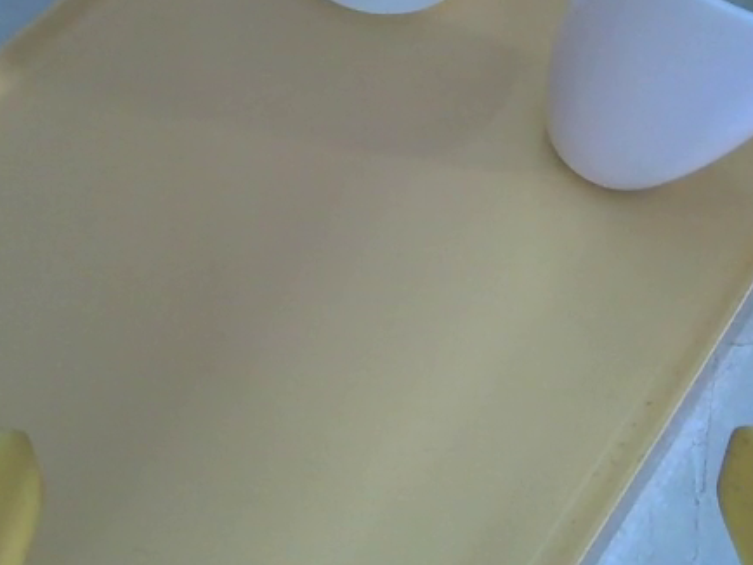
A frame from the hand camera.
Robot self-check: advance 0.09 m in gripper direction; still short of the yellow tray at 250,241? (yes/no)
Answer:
yes
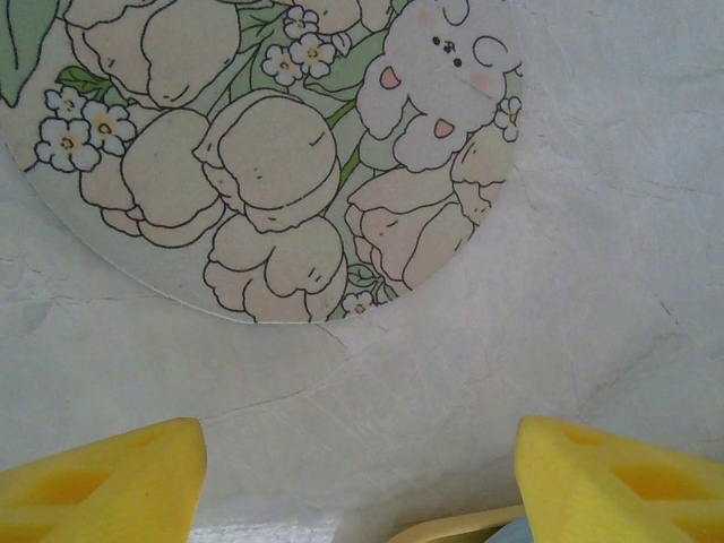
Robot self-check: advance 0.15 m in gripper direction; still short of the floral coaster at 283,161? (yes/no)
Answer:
no
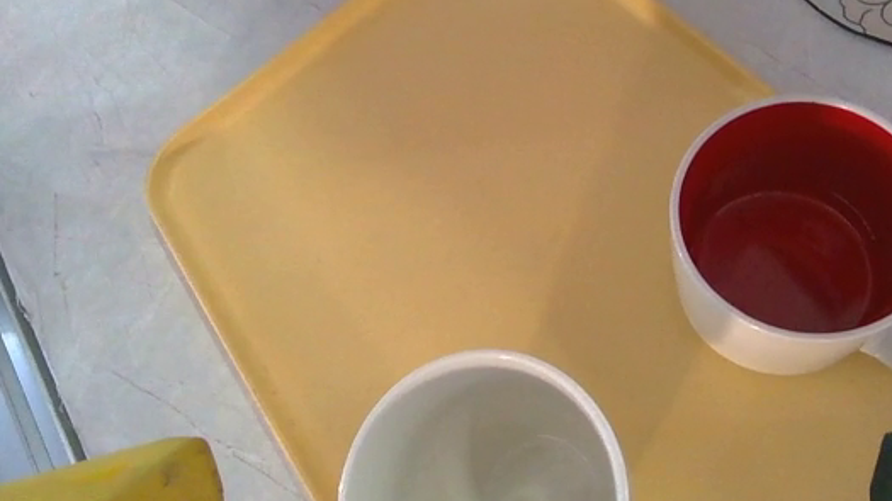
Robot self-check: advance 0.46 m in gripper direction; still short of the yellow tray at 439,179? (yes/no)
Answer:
no
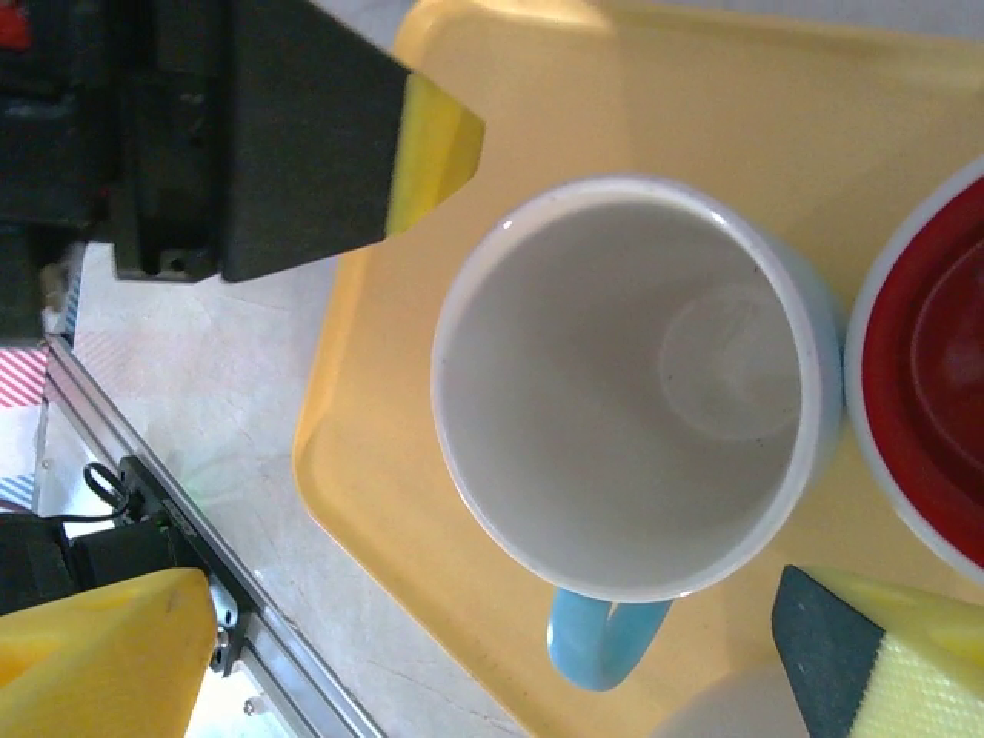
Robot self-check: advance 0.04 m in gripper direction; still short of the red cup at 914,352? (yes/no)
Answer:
yes
